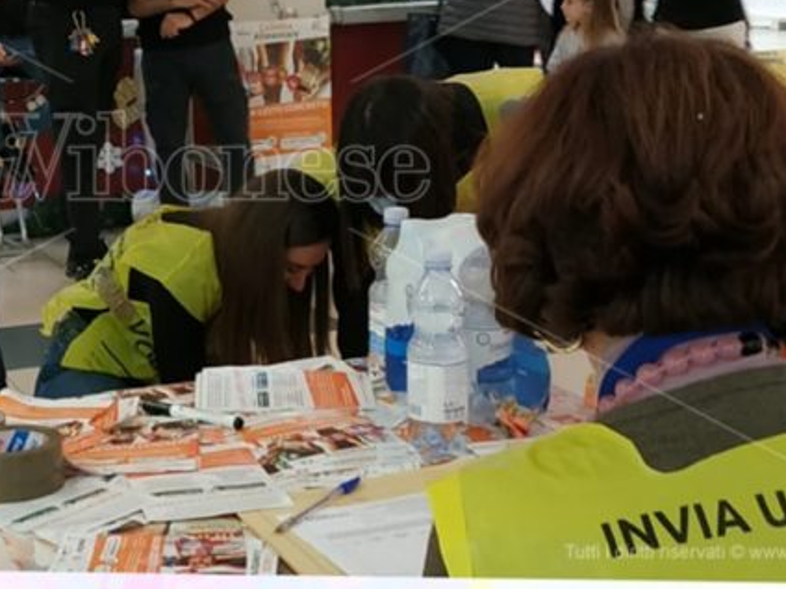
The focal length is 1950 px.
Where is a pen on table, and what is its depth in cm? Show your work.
Pixel: (191, 413)
Opposite edges: (139, 404), (241, 423)
Size in the image = √((241 - 139)² + (423 - 404)²) = 104 px
True size ≈ 14.5 cm
Distance from the camera = focal length · true size / size in the image = 1950 · 14.5 / 104 = 271.9 cm
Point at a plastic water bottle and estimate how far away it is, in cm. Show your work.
Pixel: (484, 341)
Opposite edges: (475, 250), (492, 423)
Size in the image = √((492 - 475)² + (423 - 250)²) = 174 px
True size ≈ 24.2 cm
Distance from the camera = focal length · true size / size in the image = 1950 · 24.2 / 174 = 271.2 cm
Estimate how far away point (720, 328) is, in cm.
204.5
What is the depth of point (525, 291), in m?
2.12
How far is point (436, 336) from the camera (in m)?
2.67
